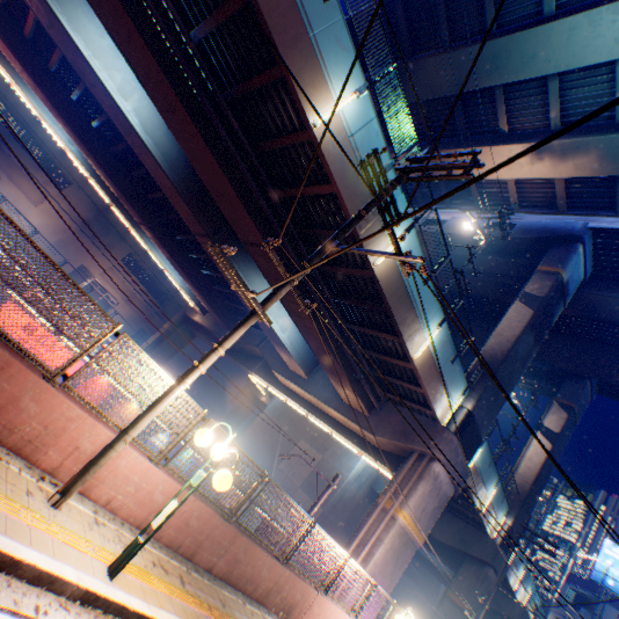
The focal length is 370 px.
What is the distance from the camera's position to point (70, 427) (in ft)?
19.4

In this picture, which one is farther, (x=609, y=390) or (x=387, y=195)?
(x=609, y=390)

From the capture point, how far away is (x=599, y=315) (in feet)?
84.9

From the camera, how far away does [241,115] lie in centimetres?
1215

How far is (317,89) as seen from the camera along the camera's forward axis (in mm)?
9904

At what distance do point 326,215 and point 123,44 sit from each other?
8.24m

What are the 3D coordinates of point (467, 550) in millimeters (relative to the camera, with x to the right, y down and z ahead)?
(10693, 16201, 26259)

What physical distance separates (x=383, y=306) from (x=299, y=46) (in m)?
8.96

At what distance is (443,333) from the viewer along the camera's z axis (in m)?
16.8

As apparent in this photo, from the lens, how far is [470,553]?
2608 cm

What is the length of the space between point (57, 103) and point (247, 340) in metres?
20.3

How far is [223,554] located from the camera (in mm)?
8527

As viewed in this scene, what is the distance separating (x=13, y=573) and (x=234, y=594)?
239 inches

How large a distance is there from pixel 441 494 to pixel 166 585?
15572 mm

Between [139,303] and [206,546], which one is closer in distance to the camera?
[206,546]

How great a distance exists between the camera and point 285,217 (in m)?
13.9

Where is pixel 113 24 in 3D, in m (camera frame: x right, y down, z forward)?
(-5.88, -8.52, 10.54)

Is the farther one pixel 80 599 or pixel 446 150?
pixel 446 150

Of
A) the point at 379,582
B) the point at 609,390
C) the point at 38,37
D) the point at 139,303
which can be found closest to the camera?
the point at 379,582

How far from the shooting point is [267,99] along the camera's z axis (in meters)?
10.8

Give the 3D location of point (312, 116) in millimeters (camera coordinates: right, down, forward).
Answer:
(70, -5383, 10012)

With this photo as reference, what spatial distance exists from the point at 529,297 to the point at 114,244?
144 ft

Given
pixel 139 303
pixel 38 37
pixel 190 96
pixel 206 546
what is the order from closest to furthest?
1. pixel 206 546
2. pixel 190 96
3. pixel 38 37
4. pixel 139 303
